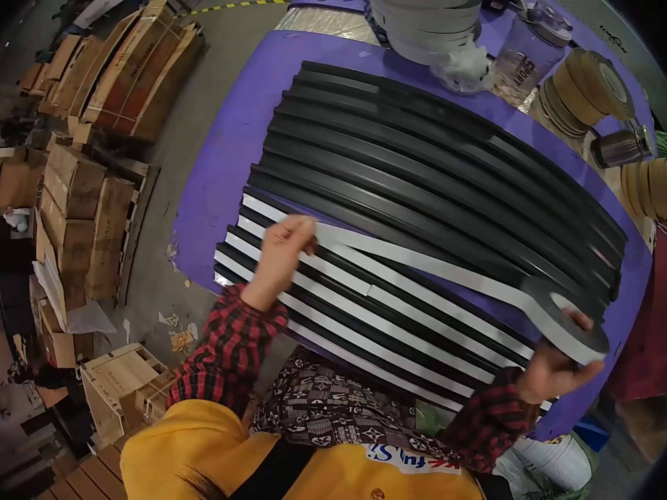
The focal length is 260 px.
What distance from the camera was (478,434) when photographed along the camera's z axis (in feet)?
0.728

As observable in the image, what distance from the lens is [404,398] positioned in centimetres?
50.5

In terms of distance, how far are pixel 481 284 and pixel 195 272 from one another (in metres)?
0.506

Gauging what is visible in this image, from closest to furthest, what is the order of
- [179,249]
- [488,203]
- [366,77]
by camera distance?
1. [488,203]
2. [366,77]
3. [179,249]

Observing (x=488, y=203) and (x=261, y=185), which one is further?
(x=261, y=185)

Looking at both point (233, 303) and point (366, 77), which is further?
point (366, 77)

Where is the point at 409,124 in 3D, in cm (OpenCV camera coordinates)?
(13.0, -21.1, 38.0)

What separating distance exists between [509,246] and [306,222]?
12.76 inches

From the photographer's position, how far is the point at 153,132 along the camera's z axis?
4.328 ft

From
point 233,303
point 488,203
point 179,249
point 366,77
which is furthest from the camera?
point 179,249

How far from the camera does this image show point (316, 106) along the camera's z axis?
415mm

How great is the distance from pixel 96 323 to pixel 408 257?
2.107 m

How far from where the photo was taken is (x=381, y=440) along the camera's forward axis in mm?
190

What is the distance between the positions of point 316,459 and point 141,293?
1.848 metres

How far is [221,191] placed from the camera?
0.455 meters

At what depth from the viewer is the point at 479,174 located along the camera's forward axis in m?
0.355

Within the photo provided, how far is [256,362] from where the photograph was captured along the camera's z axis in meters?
0.318

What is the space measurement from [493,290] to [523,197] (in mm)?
213

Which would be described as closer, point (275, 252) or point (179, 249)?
point (275, 252)

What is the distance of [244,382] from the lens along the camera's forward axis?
306 mm

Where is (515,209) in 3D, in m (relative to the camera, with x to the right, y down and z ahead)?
(0.303, -0.072, 0.344)

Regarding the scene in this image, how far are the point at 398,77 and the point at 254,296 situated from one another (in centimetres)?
44.4

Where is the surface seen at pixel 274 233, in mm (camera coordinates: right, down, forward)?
(-72, -20, 309)
